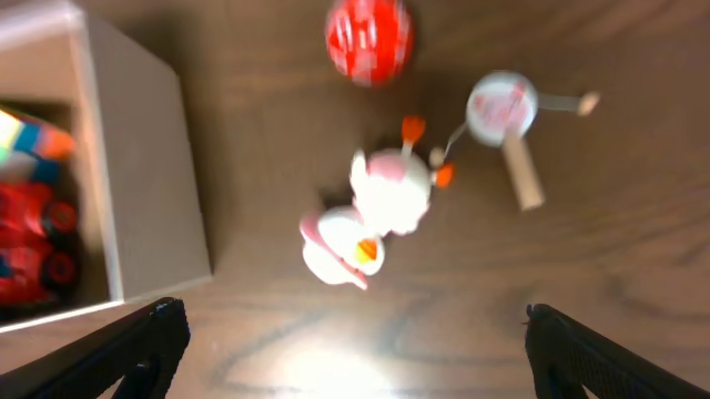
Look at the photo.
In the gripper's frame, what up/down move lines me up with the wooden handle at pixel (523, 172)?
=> 2.0 centimeters down
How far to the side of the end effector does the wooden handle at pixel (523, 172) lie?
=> 12.3 centimeters right
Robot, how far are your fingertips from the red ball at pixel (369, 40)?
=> 19.5 centimeters
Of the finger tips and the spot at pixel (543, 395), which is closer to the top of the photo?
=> the finger tips
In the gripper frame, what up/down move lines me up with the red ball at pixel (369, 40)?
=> 6.8 centimeters up
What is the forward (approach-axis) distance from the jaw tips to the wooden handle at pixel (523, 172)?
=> 17.4 centimeters
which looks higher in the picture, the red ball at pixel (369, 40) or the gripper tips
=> the red ball at pixel (369, 40)
